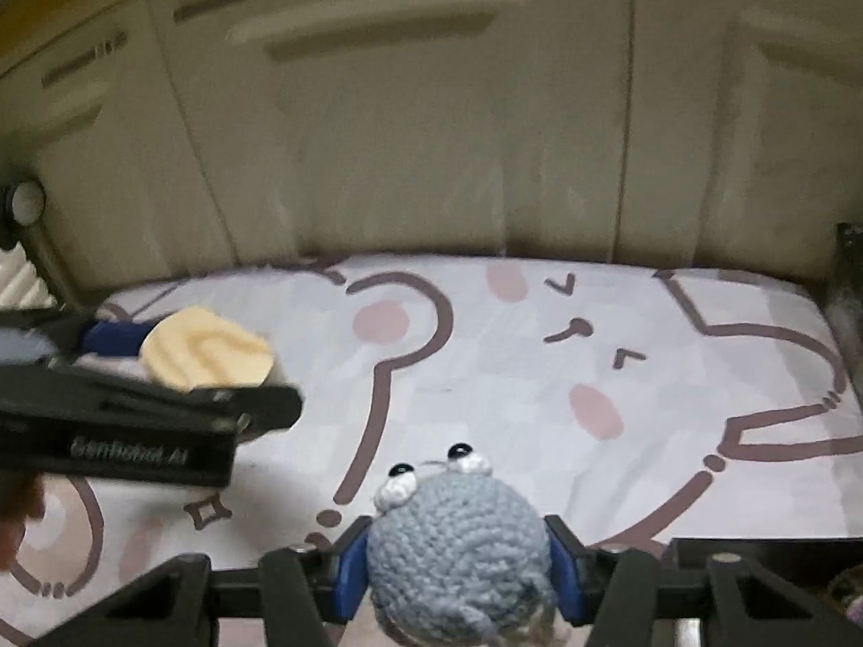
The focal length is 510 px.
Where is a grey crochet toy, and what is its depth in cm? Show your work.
Pixel: (457, 548)
Opposite edges: (368, 566), (548, 545)
Span in the image = √((548 − 368)² + (566 − 545)²) = 181 px
Real span ≈ 4.2 cm
Distance = focal length × real span ÷ span in the image = 510 × 4.2 ÷ 181 = 11.8 cm
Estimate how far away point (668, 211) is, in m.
0.365
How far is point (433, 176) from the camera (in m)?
0.371
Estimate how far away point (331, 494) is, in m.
0.285
